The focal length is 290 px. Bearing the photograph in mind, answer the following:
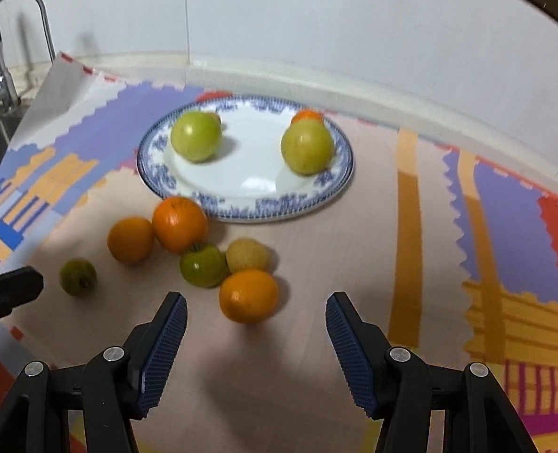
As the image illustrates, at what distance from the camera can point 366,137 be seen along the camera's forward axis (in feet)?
1.073

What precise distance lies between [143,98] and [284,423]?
433mm

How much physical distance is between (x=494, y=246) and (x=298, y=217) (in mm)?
207

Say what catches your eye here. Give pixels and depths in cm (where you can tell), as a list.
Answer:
- oval plate (248, 208): 22.5 cm
- patterned cloth (507, 201)

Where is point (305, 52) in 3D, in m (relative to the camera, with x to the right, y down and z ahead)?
(0.037, -0.219, 0.318)

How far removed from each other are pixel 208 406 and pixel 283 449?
4.9cm

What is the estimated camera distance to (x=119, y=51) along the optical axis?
1.240ft

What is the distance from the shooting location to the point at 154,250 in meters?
0.202

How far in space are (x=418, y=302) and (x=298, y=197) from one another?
0.127 meters

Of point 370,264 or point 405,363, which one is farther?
point 370,264

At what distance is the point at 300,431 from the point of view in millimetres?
132

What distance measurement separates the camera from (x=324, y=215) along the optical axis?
9.53 inches

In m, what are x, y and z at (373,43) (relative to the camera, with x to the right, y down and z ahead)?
(0.117, -0.216, 0.283)

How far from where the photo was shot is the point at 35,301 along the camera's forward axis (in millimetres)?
156

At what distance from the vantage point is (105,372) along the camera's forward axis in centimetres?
6.2

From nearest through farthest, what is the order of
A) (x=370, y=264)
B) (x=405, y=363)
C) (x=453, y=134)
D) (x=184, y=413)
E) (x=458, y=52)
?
(x=405, y=363) → (x=184, y=413) → (x=370, y=264) → (x=458, y=52) → (x=453, y=134)

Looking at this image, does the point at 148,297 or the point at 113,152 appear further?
the point at 113,152

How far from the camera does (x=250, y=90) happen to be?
14.37 inches
